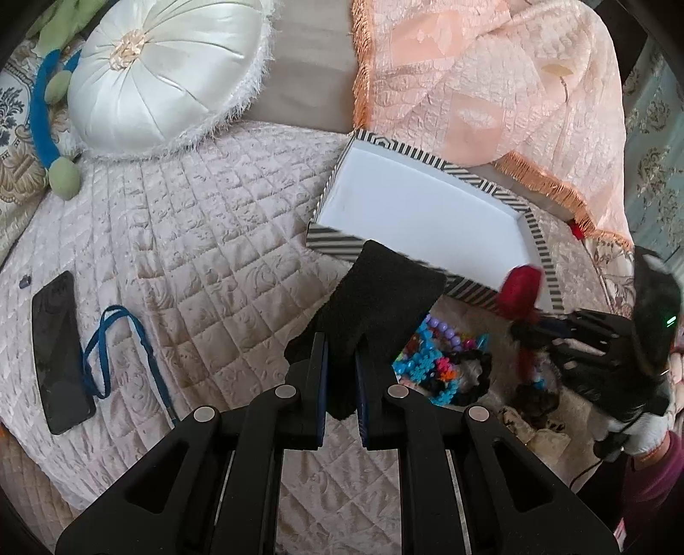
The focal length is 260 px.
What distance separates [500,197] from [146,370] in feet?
1.685

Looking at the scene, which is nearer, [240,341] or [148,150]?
[240,341]

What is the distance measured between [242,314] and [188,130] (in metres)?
0.274

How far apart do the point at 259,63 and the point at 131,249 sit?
30.0cm

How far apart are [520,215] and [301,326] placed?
1.375 feet

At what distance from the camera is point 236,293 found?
0.216 metres

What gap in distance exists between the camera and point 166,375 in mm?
153

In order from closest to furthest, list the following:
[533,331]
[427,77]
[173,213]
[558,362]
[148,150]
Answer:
[558,362] < [533,331] < [173,213] < [148,150] < [427,77]

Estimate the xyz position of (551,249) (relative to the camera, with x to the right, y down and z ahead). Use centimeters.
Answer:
(40.2, -5.7, 37.7)

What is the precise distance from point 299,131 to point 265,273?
0.315 m

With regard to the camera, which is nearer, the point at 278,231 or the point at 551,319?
the point at 551,319

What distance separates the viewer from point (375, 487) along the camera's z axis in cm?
14.8

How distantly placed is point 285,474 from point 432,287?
15.7 cm

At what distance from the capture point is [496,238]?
1.102ft

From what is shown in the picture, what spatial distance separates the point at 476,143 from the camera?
14.89 inches

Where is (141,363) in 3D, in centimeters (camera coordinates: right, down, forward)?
(-15.6, 6.6, 15.9)

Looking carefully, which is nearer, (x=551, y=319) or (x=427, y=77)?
(x=551, y=319)

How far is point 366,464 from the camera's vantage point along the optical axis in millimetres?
157

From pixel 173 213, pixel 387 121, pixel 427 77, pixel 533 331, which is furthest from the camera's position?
pixel 387 121

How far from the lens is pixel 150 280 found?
7.63 inches

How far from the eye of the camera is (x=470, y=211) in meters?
0.352

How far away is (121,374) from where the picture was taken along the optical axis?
0.148 metres

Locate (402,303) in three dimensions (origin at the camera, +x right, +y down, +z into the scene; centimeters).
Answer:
(3.2, 1.2, 13.1)
